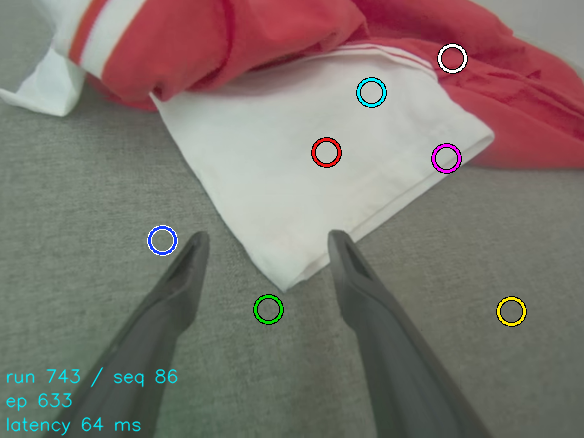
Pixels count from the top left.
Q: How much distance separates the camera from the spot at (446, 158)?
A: 15.2 centimetres
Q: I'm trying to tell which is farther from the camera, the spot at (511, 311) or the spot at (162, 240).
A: the spot at (511, 311)
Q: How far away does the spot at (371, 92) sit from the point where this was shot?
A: 15.8 centimetres
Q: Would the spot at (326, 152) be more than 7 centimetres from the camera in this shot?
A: yes
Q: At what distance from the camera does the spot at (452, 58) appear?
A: 19.8 centimetres
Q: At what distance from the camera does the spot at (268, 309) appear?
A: 10.9 centimetres
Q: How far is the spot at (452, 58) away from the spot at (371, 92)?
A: 8.3 centimetres
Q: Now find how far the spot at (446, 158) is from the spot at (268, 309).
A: 11.5 centimetres
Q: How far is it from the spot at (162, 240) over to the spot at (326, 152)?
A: 8.7 centimetres
